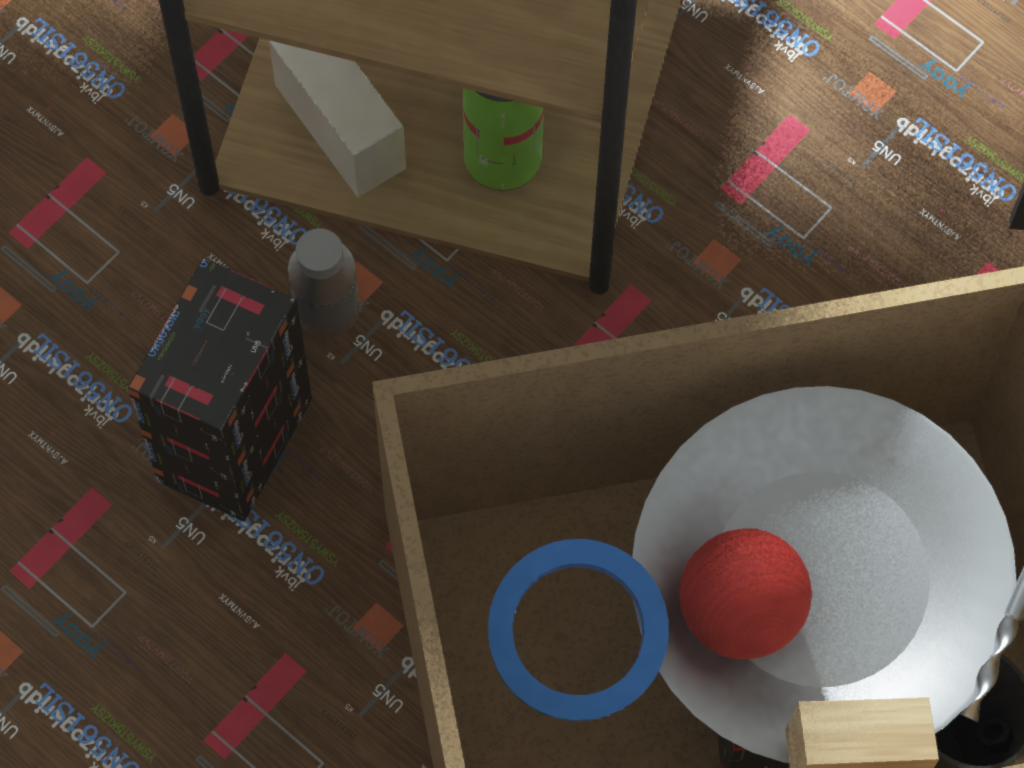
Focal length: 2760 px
**Please determine how far apart the block at (341, 114) and the box at (222, 389) are. [centimetres] Digits only.**
26

**Please give distance of the point at (52, 765) from the plate at (862, 548). [centimetres] Digits only.**
52

**Give me the range from the camera to the box at (222, 389). [centimetres] Digits only.**
165

**Guess how far the plate at (862, 548) is from the lens. [centimetres] Digits only.**
164

**What depth would a depth sensor at the camera report for the point at (52, 765)? [centimetres] Digits only.**
173

**If you measured straight from the point at (161, 201) to the point at (589, 414) with a ruler, what would you get? [centimetres] Digits only.**
38

